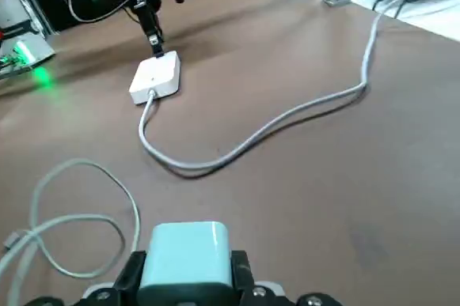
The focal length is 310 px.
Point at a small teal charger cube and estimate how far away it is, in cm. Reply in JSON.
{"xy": [188, 266], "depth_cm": 13.3}
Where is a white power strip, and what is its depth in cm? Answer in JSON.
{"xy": [157, 73], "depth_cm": 59.2}
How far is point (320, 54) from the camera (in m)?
0.517
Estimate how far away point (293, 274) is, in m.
0.230
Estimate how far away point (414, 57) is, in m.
0.421
